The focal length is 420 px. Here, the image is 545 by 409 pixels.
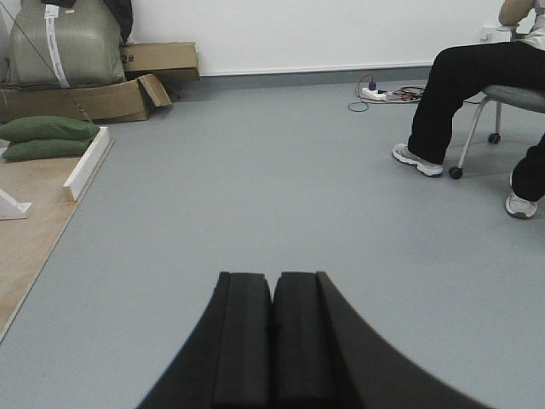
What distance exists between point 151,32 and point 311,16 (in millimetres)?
1115

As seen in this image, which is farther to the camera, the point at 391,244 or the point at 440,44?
the point at 440,44

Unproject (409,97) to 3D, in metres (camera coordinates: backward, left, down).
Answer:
(-2.917, -0.942, -0.640)

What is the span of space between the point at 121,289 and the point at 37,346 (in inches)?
11.04

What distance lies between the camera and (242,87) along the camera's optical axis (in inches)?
125.76

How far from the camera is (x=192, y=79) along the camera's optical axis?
9.529 ft

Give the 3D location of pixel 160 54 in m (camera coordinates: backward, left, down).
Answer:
(-2.777, 0.727, -0.893)

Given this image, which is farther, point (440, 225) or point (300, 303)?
point (440, 225)

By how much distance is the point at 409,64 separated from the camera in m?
3.199

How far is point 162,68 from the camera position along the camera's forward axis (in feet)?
9.075

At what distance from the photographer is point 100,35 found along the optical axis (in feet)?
8.210

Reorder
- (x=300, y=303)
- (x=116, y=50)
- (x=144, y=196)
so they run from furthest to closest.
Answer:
1. (x=116, y=50)
2. (x=144, y=196)
3. (x=300, y=303)

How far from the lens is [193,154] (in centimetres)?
226.4

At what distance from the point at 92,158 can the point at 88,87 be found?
2.128ft

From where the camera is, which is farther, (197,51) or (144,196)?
(197,51)

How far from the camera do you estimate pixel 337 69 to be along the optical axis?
3176 mm

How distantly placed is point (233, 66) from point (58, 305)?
2218 millimetres

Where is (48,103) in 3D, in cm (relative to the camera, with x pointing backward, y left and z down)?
(-255.2, 133.8, -52.2)

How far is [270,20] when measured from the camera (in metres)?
2.958

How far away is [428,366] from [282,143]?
1.465 meters

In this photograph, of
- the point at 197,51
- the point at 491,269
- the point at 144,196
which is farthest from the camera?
the point at 197,51

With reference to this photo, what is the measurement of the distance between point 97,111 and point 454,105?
200.2cm

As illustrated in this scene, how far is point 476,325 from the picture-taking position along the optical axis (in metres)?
1.252
